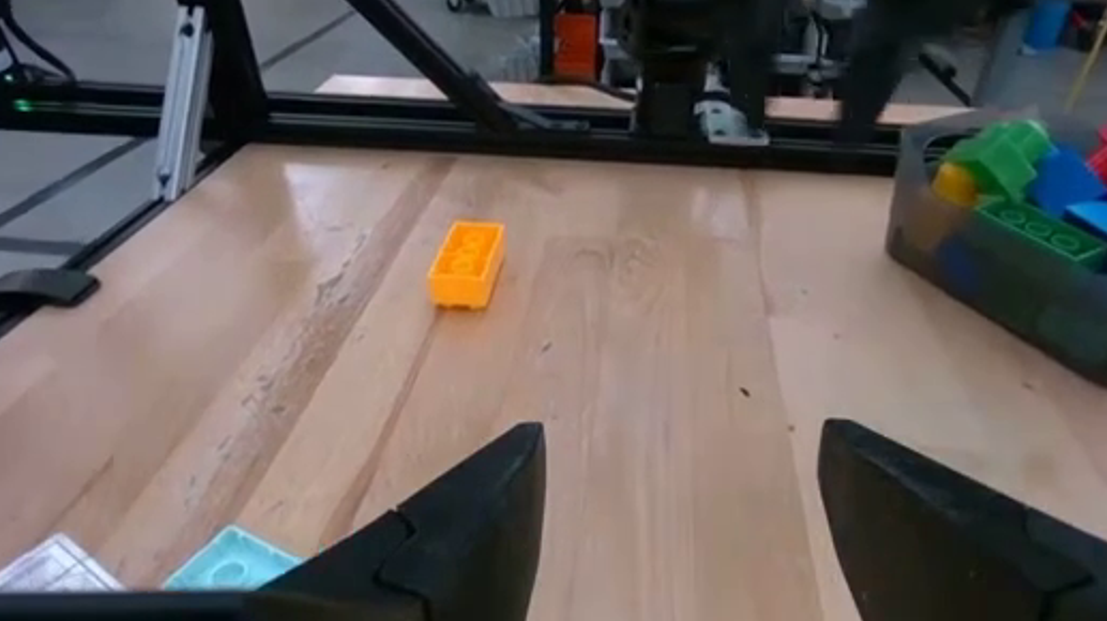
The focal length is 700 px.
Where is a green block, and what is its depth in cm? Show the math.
Location: (1050, 232)
Edges: (989, 204), (1102, 259)
Span in the image = sqrt((1102 - 989)^2 + (259 - 204)^2) = 126 px
Physical span ≈ 6.6 cm
Depth = focal length * physical span / span in the image = 700 * 6.6 / 126 = 36.7 cm
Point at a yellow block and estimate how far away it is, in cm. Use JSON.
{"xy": [956, 185], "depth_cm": 41.4}
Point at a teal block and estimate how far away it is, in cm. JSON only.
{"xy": [236, 564], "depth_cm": 25.2}
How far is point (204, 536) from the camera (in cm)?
27.5
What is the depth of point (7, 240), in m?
1.97
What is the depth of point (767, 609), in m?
0.26
